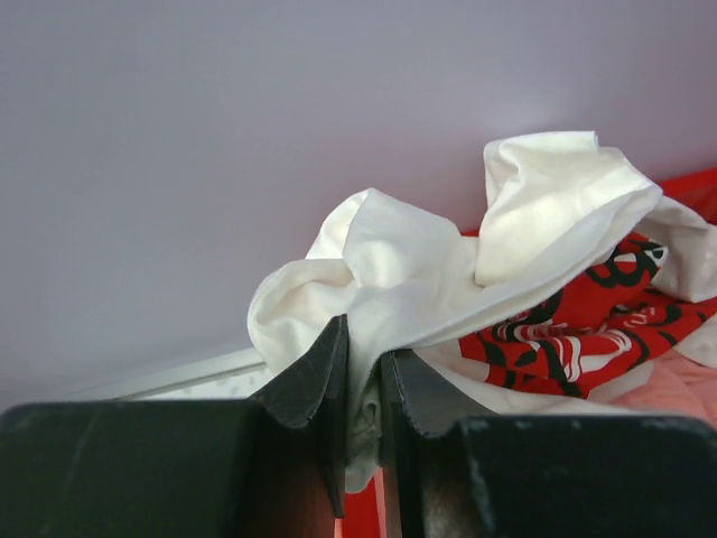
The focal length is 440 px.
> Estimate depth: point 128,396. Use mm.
Somewhere near 529 mm.
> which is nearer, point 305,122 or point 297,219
Looks like point 305,122.
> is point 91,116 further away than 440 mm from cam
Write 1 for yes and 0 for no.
0
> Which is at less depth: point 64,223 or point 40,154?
It looks like point 40,154 is nearer.
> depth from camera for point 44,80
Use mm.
223 mm.
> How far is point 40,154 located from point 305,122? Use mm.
About 159 mm, straight-line.
